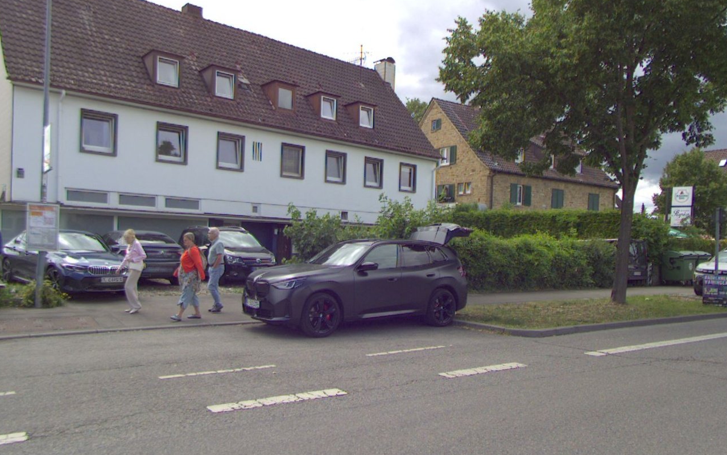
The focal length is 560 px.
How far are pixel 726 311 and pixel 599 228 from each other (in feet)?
39.4

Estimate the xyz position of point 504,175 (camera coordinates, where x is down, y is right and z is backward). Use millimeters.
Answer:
(-3481, 9777, -39973)

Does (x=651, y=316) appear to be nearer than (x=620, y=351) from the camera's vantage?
No

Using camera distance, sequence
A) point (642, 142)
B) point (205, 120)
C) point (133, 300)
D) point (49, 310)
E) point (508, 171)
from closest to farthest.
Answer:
point (49, 310) → point (133, 300) → point (642, 142) → point (205, 120) → point (508, 171)

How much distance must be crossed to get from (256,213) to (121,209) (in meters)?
5.48

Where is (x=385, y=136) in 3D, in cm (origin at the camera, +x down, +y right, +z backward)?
(-446, 108, -2890)

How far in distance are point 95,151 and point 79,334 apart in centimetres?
1248

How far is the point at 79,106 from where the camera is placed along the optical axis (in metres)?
18.9

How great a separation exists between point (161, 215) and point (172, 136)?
4.59m

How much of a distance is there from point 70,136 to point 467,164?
90.4 feet

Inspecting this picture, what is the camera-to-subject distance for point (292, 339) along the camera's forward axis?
8742mm

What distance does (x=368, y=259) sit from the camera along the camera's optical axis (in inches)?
392

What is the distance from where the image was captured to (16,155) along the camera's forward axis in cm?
1752

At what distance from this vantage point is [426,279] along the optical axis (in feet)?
35.7

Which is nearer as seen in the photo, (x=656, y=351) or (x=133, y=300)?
(x=656, y=351)

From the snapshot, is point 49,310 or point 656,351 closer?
point 656,351

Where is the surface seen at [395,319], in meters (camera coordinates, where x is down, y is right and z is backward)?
(1.80, 0.64, -11.40)

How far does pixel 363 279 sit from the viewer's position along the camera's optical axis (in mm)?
10080

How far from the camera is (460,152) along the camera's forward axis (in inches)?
1600

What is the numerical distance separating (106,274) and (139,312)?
2.08 meters

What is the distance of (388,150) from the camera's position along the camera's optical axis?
95.7 feet

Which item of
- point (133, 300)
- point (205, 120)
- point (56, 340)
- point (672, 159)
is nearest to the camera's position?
point (56, 340)

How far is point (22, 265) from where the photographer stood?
12.4 metres
